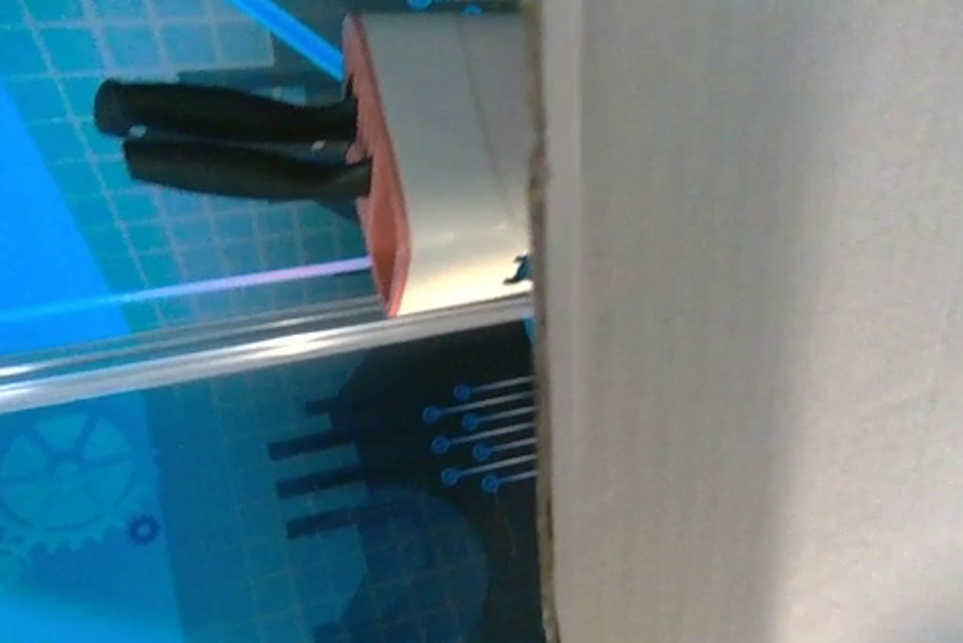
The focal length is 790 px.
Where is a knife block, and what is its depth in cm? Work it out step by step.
Location: (440, 79)
Opposite edges: (432, 15), (454, 304)
Size in the image = √((454 − 432)² + (304 − 15)²) = 290 px
Physical size ≈ 14.8 cm
Distance from the camera = focal length × physical size ÷ size in the image = 790 × 14.8 ÷ 290 = 40.3 cm
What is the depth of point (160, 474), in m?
0.762
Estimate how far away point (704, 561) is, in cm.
9.1
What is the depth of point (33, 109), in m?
0.535
